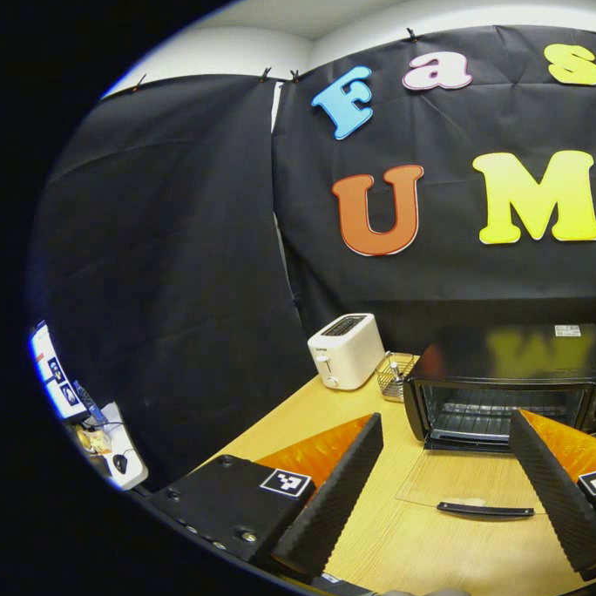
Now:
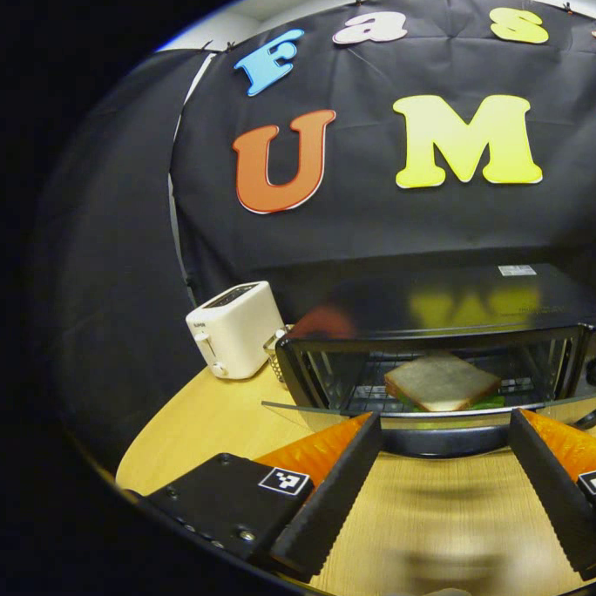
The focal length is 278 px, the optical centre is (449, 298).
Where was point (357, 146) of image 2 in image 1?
[445, 202]
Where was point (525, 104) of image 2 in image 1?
[589, 159]
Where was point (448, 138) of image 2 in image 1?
[522, 198]
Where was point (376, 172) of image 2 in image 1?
[462, 227]
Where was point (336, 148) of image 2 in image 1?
[427, 203]
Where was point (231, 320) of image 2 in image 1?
[347, 347]
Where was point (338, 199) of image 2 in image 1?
[431, 248]
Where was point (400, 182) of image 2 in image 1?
[483, 238]
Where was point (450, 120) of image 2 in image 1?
[523, 179]
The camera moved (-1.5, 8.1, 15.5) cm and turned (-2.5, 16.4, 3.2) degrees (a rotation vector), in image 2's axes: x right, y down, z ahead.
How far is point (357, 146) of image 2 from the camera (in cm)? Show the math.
Same point in image 1: (445, 202)
Lens distortion: too large to triangulate
Depth by eye ≈ 55.3 cm
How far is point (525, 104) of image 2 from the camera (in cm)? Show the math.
Same point in image 1: (589, 159)
Lens distortion: too large to triangulate
Depth by eye ≈ 53.7 cm
